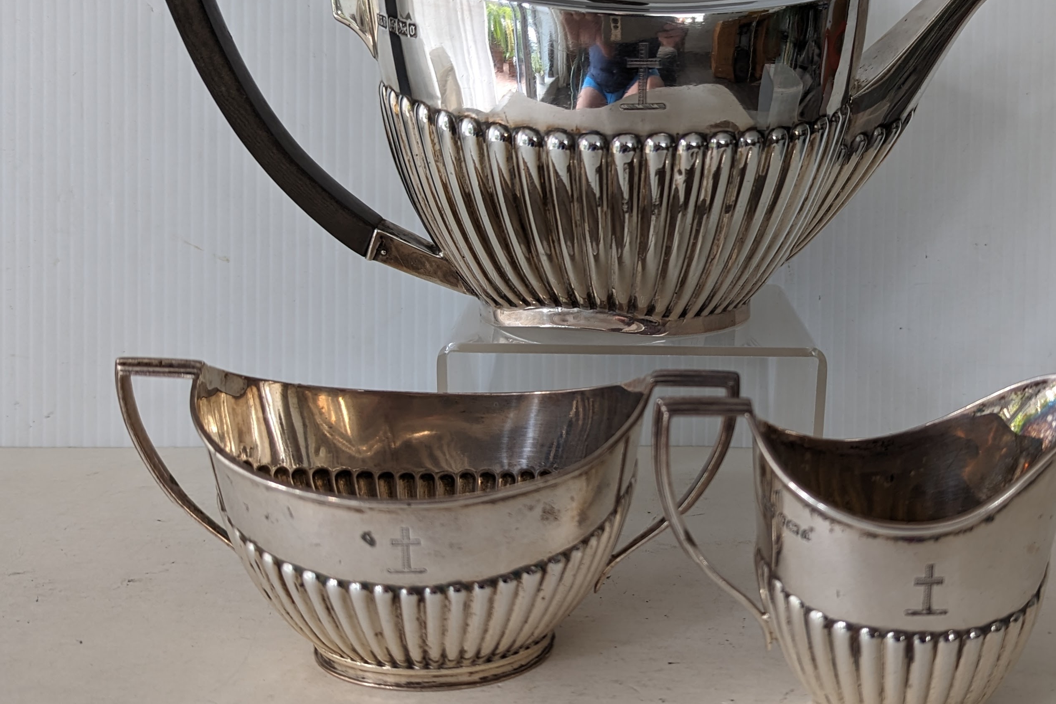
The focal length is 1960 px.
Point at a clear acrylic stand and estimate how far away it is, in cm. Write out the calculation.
Pixel: (628, 358)
Opposite edges: (439, 354), (824, 369)
Apparent span = sqrt((824 - 439)^2 + (369 - 354)^2) = 385 px
Physical span: about 12.5 cm
Distance from the camera = focal length * physical span / apparent span = 1960 * 12.5 / 385 = 63.6 cm
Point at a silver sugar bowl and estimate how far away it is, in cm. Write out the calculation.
Pixel: (418, 509)
Opposite edges: (156, 479), (691, 504)
Apparent span = sqrt((691 - 156)^2 + (504 - 479)^2) = 536 px
Physical span: about 14.6 cm
Distance from the camera = focal length * physical span / apparent span = 1960 * 14.6 / 536 = 53.4 cm
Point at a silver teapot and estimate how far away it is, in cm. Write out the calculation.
Pixel: (581, 87)
Opposite edges: (171, 11), (896, 137)
Apparent span = sqrt((896 - 171)^2 + (137 - 11)^2) = 736 px
Physical span: about 21.4 cm
Distance from the camera = focal length * physical span / apparent span = 1960 * 21.4 / 736 = 57.0 cm
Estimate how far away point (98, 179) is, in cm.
73.4
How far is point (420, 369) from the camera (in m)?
0.744
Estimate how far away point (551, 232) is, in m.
0.569
